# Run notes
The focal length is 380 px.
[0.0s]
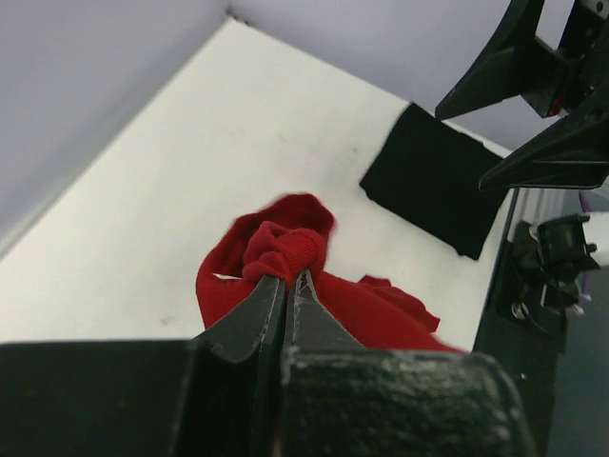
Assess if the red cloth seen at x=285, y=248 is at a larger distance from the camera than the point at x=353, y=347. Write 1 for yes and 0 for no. 1
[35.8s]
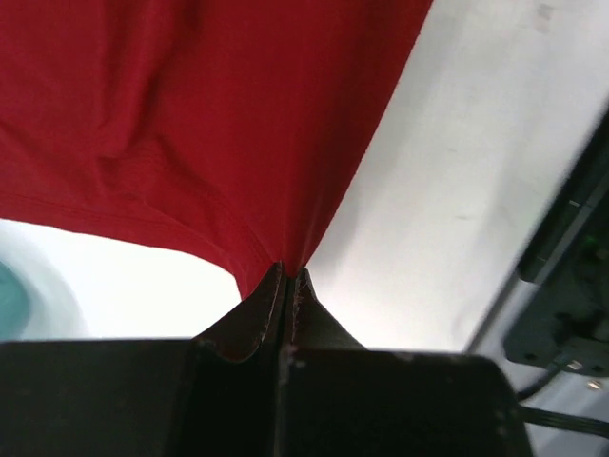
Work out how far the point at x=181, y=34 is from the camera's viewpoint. Approx. 156 millimetres
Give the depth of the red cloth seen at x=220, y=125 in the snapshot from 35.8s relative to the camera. Approx. 179 millimetres
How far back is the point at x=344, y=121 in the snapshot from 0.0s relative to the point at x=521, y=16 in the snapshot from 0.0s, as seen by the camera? Approx. 475 millimetres
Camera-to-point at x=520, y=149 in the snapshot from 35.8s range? Approx. 165 millimetres
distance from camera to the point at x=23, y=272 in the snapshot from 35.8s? Approx. 291 millimetres
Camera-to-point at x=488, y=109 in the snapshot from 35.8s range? Approx. 157 millimetres
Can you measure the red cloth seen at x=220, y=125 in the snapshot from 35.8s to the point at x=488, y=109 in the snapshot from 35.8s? Approx. 120 millimetres
